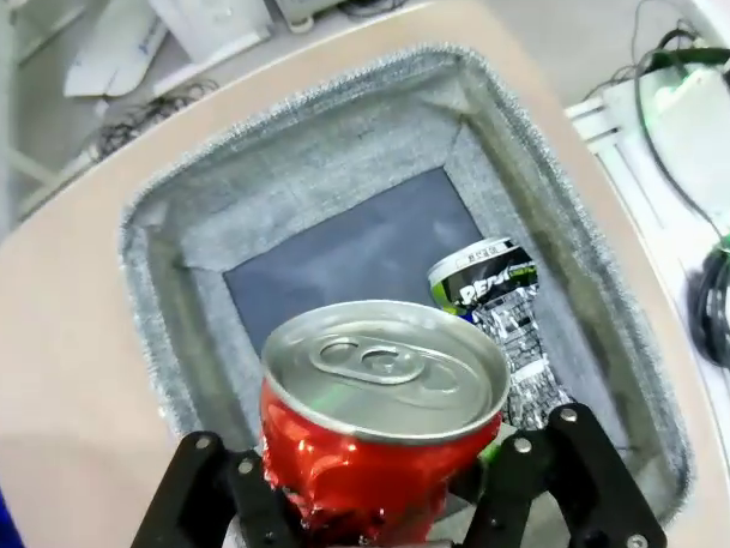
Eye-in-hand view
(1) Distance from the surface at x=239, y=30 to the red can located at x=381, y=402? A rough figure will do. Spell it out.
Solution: Fifty-nine inches.
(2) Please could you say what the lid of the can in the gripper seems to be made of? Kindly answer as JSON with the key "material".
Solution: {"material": "metal"}
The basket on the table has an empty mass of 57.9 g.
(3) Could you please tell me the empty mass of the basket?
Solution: 57.9 g
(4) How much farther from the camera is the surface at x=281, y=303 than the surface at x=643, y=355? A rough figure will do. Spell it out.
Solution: Four inches.
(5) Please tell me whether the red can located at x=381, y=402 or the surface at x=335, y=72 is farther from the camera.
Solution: The surface at x=335, y=72.
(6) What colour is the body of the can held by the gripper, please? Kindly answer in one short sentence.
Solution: The body of the can is red.
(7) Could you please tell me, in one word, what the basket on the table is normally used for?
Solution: Storage
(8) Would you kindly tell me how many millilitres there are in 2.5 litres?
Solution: 2500 millilitres
